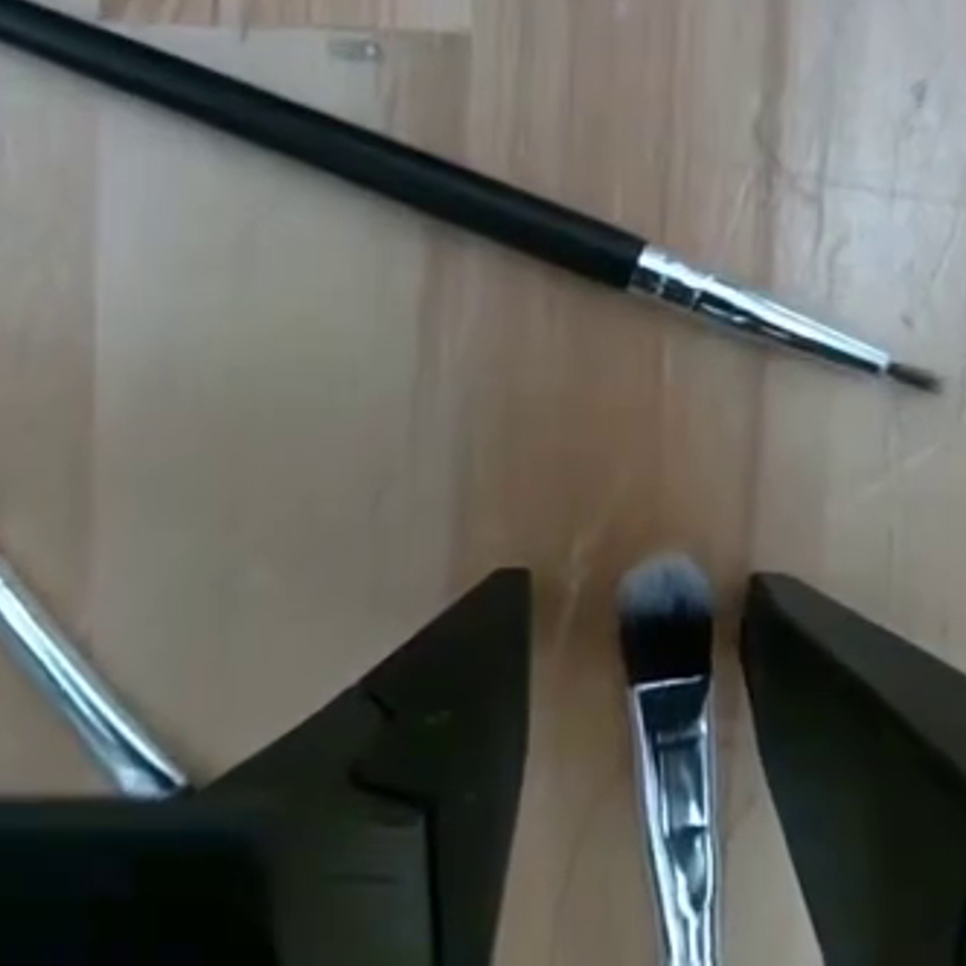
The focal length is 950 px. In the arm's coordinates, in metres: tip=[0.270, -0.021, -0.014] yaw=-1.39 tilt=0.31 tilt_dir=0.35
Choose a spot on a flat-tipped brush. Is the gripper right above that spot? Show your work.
Flat-tipped brush: at (661, 720)
Going straight down, the gripper lands at: (646, 609)
Offset right in the image ≈ 0.002 m
Offset up in the image ≈ -0.014 m
Image right, in the arm's axes = (cos(yaw), sin(yaw)) = (cos(-1.39), sin(-1.39)) = (0.180, -0.984)
Image up, in the arm's axes = (-sin(yaw), cos(yaw)) = (0.984, 0.180)
Move = offset right * image right + offset up * image up = 0.002 * (0.180, -0.984) + (-0.014) * (0.984, 0.180) = (-0.013, -0.004) m
New position = tip + move = (0.270, -0.021) + (-0.013, -0.004) = (0.257, -0.025) m
Distance to move = sqrt((-0.013)^2 + (-0.004)^2) = 0.014 m
Lined up (within 0.02 m)? 0.014 < 0.02, so yes
